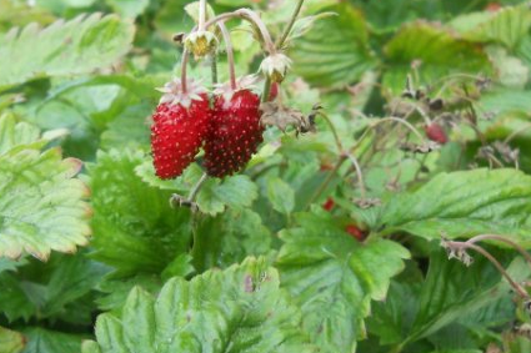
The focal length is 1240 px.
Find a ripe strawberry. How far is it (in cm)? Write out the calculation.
Location: (179, 127)
Edge pixels: (165, 178), (190, 81)
Size in pixels = √((190 − 165)² + (178 − 81)²) = 100 px
Actual size ≈ 1.8 cm
Depth = focal length × actual size ÷ size in pixels = 1240 × 1.8 ÷ 100 = 22.3 cm
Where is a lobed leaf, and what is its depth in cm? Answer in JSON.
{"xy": [335, 281], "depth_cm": 23.9}
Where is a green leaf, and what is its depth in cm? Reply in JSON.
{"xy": [10, 192], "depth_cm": 23.4}
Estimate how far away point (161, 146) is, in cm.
21.9
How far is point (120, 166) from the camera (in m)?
0.251
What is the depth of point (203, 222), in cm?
24.7
